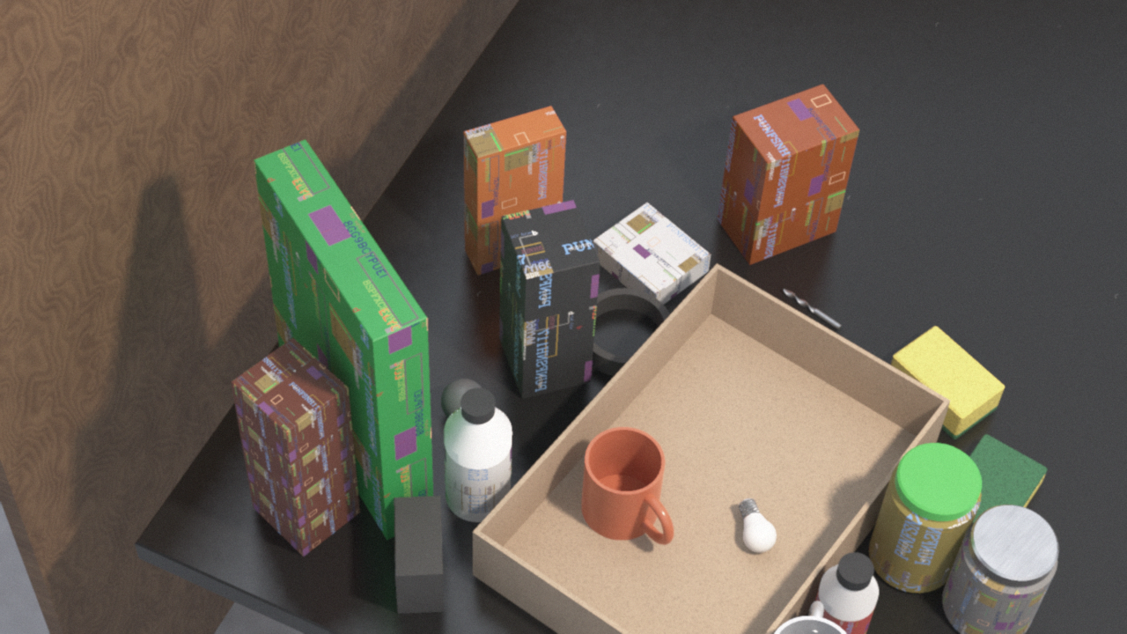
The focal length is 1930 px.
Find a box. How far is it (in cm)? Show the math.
Position in the image: (418, 554)
Endpoints: (416, 497), (420, 612)
Size in pixels = √((420 - 416)² + (612 - 497)²) = 115 px
True size ≈ 10.2 cm
Depth = focal length × true size / size in pixels = 1930 × 10.2 / 115 = 171.2 cm
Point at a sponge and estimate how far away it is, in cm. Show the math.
Position in the image: (951, 379)
Endpoints: (918, 338), (982, 418)
Size in pixels = √((982 - 918)² + (418 - 338)²) = 102 px
True size ≈ 9.8 cm
Depth = focal length × true size / size in pixels = 1930 × 9.8 / 102 = 185.4 cm
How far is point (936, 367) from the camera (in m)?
1.85
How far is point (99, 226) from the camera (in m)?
1.73
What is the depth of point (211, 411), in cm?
212.3
